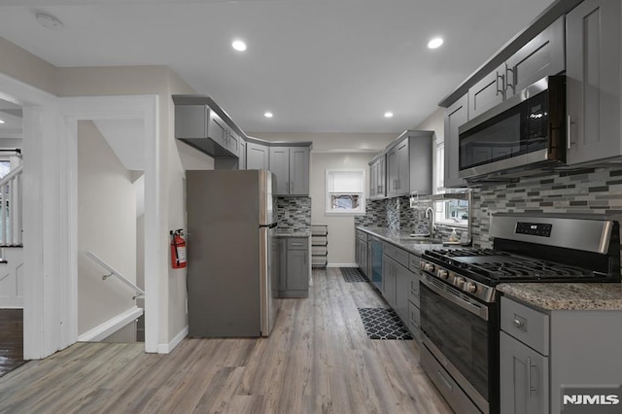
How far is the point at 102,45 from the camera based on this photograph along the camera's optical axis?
7.76 feet

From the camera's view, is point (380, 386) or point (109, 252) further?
point (109, 252)

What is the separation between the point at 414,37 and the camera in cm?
231

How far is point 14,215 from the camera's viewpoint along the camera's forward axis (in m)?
3.86

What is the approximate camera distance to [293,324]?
3285 mm

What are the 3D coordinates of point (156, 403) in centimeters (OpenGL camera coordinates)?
(-108, -138, -196)

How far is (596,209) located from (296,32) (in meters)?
2.32

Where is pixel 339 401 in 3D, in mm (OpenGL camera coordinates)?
(201, -1364, -1957)

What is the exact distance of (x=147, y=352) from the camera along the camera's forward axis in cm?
265

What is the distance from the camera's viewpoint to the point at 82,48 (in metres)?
2.39

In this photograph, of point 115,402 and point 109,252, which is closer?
point 115,402

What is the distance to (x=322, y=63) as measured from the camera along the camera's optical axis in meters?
2.72

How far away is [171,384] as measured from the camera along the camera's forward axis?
2.18 metres

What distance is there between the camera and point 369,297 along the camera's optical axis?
167 inches

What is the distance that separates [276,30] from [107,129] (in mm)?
2459

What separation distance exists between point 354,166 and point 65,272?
5.30m

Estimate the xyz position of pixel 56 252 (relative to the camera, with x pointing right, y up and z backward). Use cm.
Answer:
(-244, -43, -268)

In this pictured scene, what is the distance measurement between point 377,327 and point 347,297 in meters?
1.07

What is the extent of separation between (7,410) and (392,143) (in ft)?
16.5

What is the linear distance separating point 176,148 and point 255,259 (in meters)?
1.42

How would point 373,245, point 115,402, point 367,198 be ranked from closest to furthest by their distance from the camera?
point 115,402 < point 373,245 < point 367,198

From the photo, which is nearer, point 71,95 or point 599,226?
point 599,226

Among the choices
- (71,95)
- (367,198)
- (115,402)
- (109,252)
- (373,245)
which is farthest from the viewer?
(367,198)
